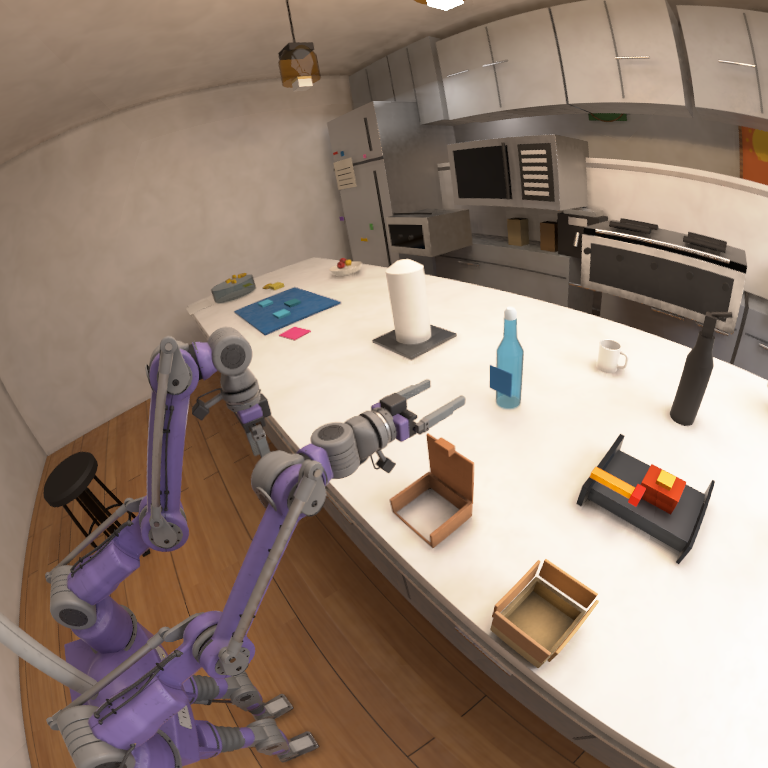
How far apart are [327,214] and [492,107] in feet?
7.824

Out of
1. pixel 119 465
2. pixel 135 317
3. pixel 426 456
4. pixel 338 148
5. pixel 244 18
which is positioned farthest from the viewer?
pixel 338 148

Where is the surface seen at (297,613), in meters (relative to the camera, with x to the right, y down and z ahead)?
(-0.403, 1.069, 1.399)

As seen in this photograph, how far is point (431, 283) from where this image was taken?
84.64 inches

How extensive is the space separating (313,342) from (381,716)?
5.474 ft

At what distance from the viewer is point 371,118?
106.64 inches

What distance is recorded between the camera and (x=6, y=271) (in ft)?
6.499

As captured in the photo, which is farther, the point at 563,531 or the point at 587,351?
the point at 587,351

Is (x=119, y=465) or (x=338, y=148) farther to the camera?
(x=338, y=148)

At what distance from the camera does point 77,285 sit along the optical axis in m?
2.575

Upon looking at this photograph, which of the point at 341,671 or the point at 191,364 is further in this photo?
the point at 341,671

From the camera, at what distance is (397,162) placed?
2984 millimetres

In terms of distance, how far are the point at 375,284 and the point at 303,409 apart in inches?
53.09

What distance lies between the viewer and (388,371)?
1.329 metres

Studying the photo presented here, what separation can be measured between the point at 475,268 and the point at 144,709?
3599 millimetres

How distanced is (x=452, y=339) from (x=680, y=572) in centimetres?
118.4

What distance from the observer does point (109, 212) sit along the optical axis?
2529 millimetres

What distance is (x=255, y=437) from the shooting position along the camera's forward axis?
58.1 centimetres

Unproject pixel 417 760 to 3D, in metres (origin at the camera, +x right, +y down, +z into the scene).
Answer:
(0.122, 1.368, 0.778)

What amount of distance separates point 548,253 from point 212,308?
9.033 feet

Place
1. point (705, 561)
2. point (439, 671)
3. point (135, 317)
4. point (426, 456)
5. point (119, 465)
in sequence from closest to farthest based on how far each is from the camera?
point (705, 561)
point (426, 456)
point (439, 671)
point (119, 465)
point (135, 317)

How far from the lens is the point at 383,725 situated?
922mm

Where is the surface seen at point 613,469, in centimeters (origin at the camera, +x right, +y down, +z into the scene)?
(54.3, 20.2, 71.0)
